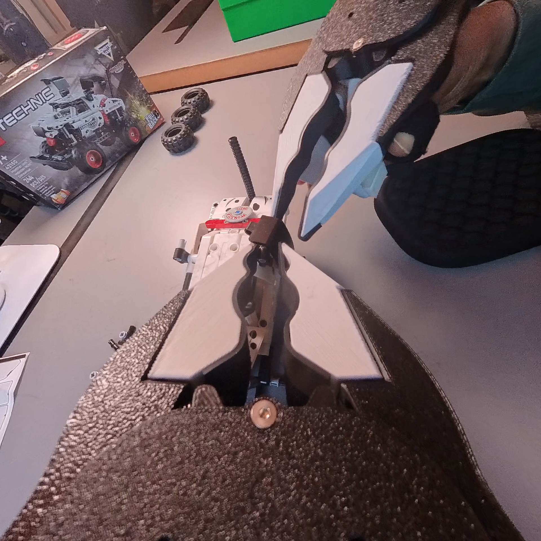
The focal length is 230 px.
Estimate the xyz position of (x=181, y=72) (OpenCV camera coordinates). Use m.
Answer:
(-0.195, -0.433, 0.496)

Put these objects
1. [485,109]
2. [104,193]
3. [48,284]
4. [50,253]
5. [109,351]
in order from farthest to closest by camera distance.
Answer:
[104,193]
[50,253]
[48,284]
[109,351]
[485,109]

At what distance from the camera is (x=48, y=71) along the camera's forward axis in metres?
0.322

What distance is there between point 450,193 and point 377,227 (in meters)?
0.069

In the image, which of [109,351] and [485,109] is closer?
[485,109]

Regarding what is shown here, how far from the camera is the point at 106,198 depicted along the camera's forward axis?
1.273 feet

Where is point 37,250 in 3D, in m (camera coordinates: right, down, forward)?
(-0.368, -0.032, 0.358)

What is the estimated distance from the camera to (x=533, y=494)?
0.440 ft

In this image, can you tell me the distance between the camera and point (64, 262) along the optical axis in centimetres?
33.6

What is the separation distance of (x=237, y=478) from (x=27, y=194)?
0.557 meters

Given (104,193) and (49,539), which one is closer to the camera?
(49,539)

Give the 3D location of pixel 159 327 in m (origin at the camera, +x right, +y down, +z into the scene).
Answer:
(-0.039, 0.020, 0.079)

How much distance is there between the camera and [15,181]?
0.350 meters

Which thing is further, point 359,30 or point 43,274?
point 43,274

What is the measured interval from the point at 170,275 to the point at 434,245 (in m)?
0.278

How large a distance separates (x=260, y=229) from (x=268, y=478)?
0.126m

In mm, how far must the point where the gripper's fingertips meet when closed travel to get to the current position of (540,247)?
236

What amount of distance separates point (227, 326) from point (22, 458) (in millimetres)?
301

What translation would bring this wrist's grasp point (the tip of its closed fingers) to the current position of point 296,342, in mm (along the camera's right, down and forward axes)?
(8, 38, -79)

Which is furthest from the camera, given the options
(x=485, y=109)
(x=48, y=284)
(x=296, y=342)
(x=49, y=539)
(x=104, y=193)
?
(x=104, y=193)

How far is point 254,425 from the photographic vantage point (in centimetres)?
5.0

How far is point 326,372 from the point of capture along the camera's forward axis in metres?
0.065

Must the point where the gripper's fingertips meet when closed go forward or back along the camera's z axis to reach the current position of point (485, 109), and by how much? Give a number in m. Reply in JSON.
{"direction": "forward", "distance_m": 0.027}

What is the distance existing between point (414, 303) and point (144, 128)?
0.537 m

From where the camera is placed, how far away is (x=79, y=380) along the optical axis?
23.9 cm

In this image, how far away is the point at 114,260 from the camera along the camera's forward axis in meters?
0.312

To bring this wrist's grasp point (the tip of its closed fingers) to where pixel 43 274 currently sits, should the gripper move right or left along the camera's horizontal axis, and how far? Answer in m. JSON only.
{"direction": "left", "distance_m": 0.327}
